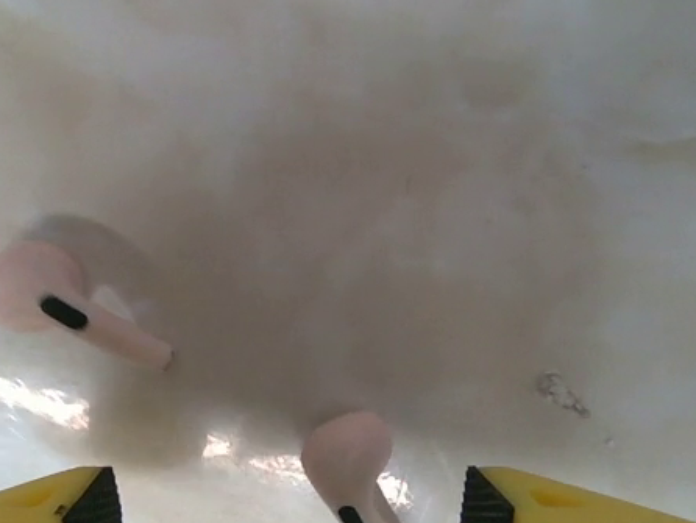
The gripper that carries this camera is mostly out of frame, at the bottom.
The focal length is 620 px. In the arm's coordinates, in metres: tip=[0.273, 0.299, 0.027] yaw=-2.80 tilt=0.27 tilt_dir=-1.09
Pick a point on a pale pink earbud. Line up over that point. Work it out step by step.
Pale pink earbud: at (33, 286)
Going straight down, the gripper lands at: (296, 440)
Offset right in the picture ≈ -0.040 m
Offset up in the picture ≈ 0.031 m
Picture right, in the arm's axes = (cos(yaw), sin(yaw)) = (cos(-2.80), sin(-2.80)) = (-0.942, -0.335)
Picture up, in the arm's axes = (-sin(yaw), cos(yaw)) = (0.335, -0.942)
Move = offset right * picture right + offset up * picture up = -0.040 * (-0.942, -0.335) + 0.031 * (0.335, -0.942) = (0.048, -0.016) m
Target = tip + move = (0.273, 0.299) + (0.048, -0.016) = (0.321, 0.283) m
Distance to move = sqrt(0.048^2 + (-0.016)^2) = 0.051 m
Lined up to begin with (within 0.02 m)? 0.051 >= 0.02, so no
